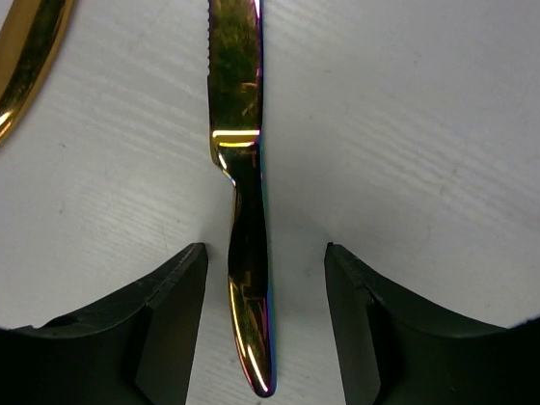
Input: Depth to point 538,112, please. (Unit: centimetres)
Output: 13.6 cm
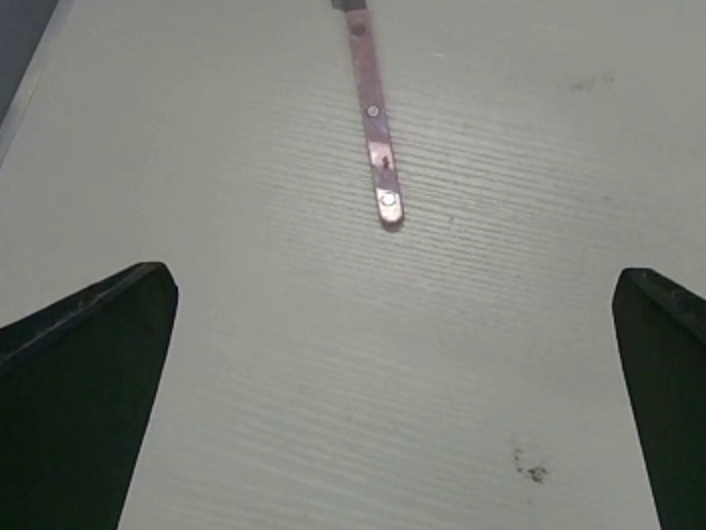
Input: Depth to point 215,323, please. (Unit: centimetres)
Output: 36.8 cm
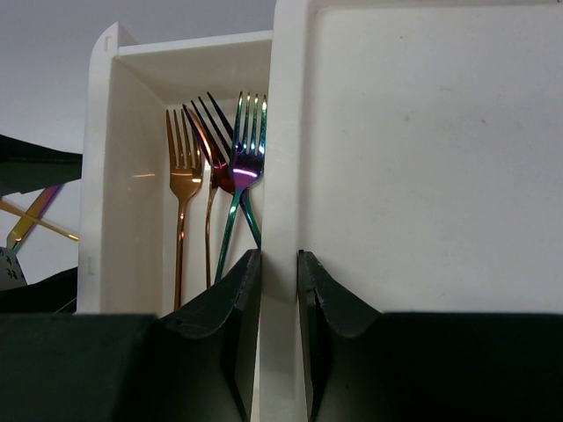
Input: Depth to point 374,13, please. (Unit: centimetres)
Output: 15.4 cm
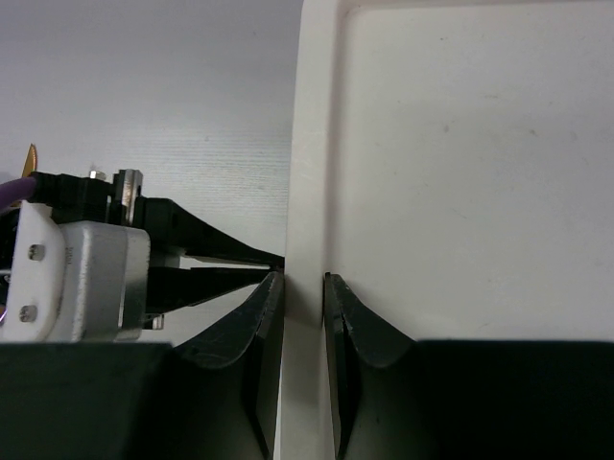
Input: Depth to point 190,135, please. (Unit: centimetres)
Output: 42.6 cm
